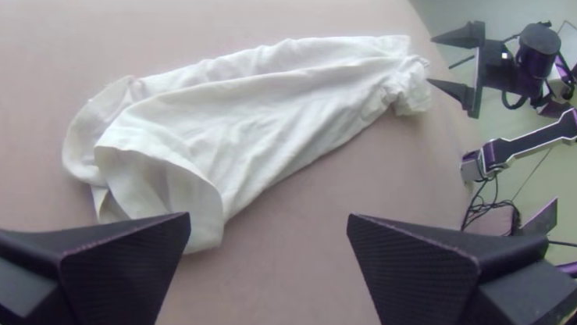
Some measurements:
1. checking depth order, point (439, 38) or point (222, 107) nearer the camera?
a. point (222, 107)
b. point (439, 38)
a
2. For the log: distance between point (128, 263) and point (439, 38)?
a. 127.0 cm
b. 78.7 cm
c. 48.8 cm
c
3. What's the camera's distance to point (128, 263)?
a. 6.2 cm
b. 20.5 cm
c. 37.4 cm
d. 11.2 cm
a
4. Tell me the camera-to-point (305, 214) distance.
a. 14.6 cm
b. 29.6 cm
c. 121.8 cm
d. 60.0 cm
b
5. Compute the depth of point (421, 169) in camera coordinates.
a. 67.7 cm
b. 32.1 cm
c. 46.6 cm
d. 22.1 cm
c
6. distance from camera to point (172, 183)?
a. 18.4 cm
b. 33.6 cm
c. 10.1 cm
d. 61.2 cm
a
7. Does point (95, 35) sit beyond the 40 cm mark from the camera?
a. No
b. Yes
a
